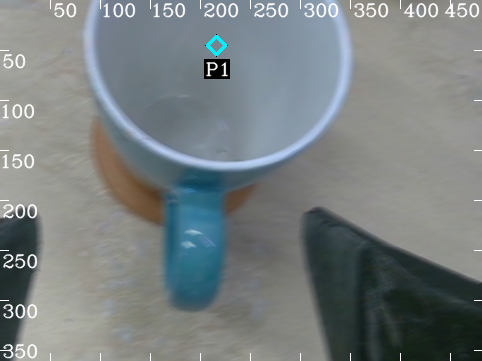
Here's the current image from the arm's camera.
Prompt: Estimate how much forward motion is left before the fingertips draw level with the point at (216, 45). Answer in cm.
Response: 8.0

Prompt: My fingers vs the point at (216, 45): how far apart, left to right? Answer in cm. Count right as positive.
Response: 1.9

